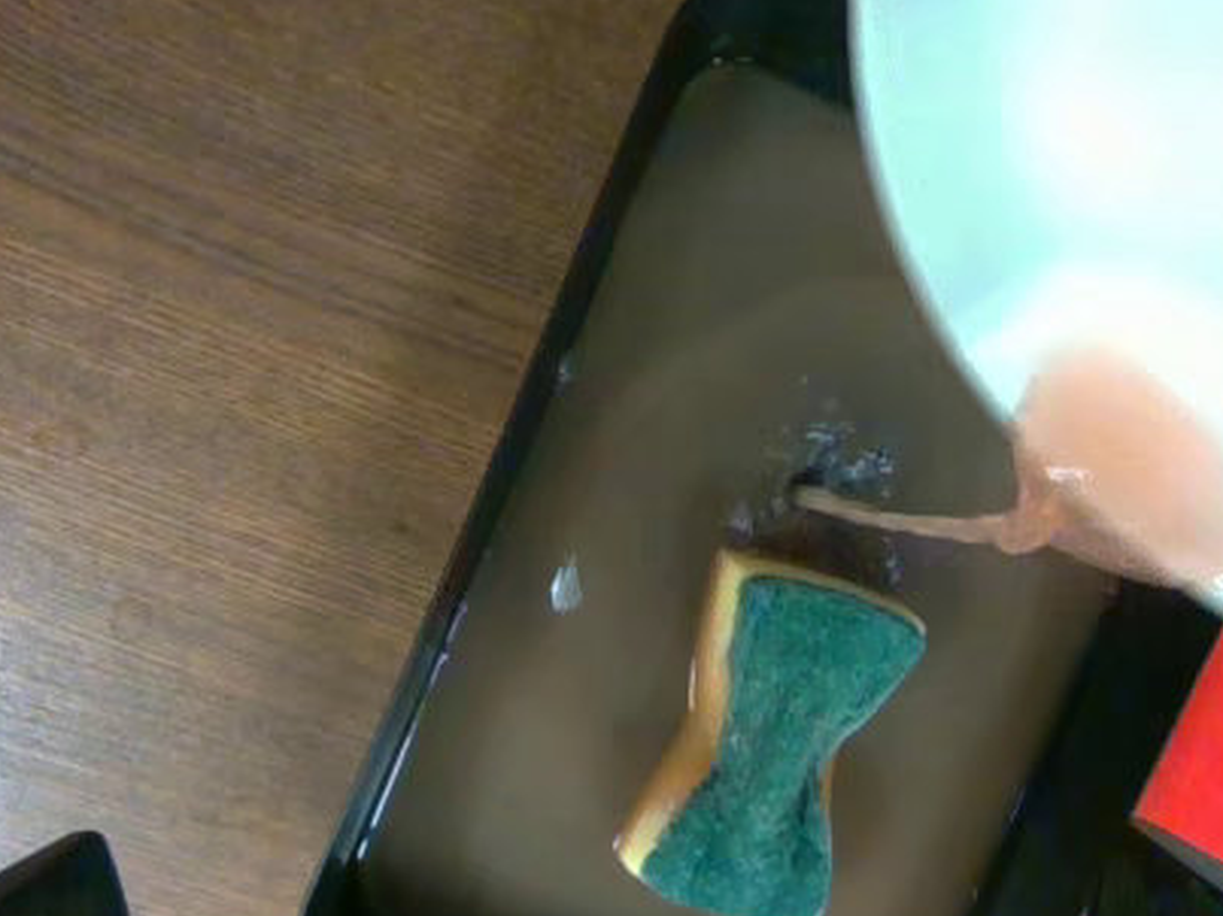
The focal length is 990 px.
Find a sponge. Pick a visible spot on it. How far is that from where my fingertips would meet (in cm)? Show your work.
Where the fingertips would meet: at (604, 881), depth ≈ 9.5 cm
Sponge: at (805, 647), depth ≈ 25.0 cm
Ahead = object depth − fingertip depth = 25.0 − 9.5 = 15.5 cm
Right of the fingertips ≈ 4.9 cm
Down from the fingertips ≈ -0.5 cm
Straight-line distance = √(ahead² + right² + down²) = √(15.5² + 4.9² + (-0.5)²) = 16.3 cm
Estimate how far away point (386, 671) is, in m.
0.27
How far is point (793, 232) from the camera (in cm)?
26.6
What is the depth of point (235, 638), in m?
0.27
